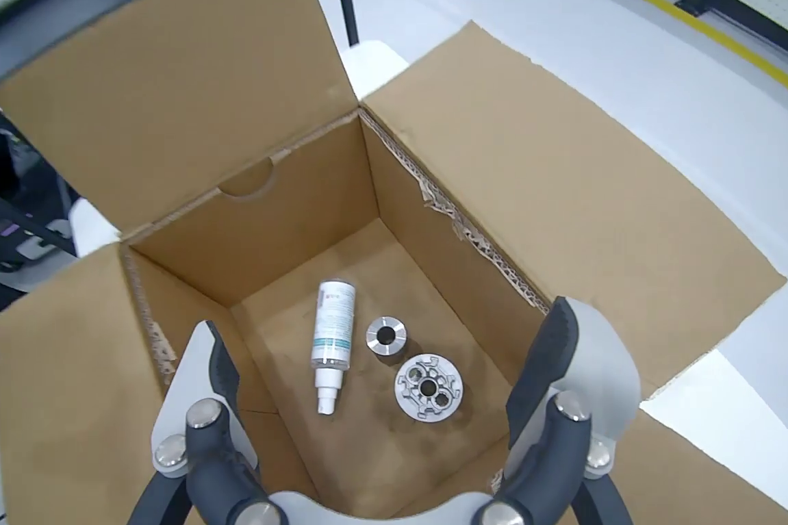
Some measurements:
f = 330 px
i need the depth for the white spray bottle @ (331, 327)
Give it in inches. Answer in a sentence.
The white spray bottle @ (331, 327) has a depth from the camera of 12.8 in.
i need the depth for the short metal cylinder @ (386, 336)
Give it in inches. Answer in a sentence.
The short metal cylinder @ (386, 336) has a depth from the camera of 12.5 in.
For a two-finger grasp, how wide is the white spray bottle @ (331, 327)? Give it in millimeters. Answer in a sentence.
The width of the white spray bottle @ (331, 327) is 37 mm.
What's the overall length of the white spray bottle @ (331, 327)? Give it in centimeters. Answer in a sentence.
The estimate for the length of the white spray bottle @ (331, 327) is 12.9 cm.
